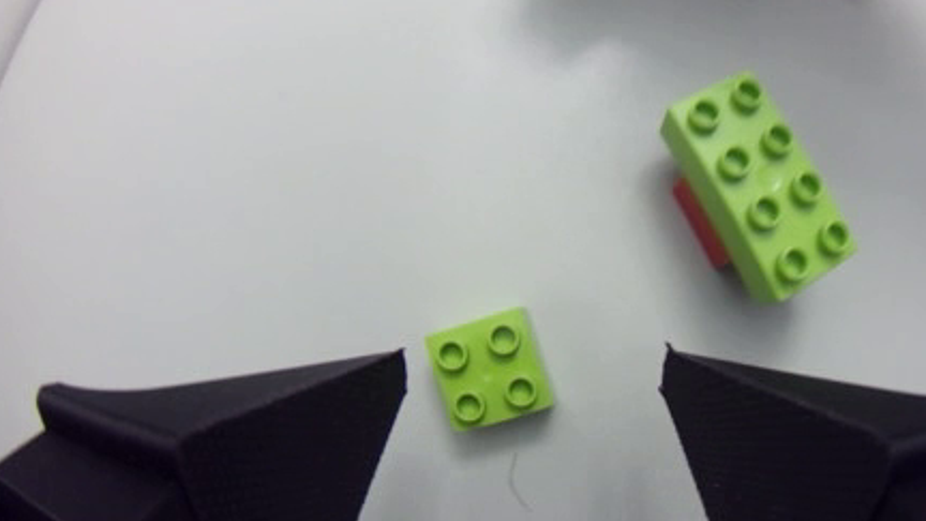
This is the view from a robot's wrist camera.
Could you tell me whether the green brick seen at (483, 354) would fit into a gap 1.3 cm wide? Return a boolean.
false
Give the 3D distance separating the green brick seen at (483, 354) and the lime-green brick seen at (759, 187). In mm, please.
~91 mm
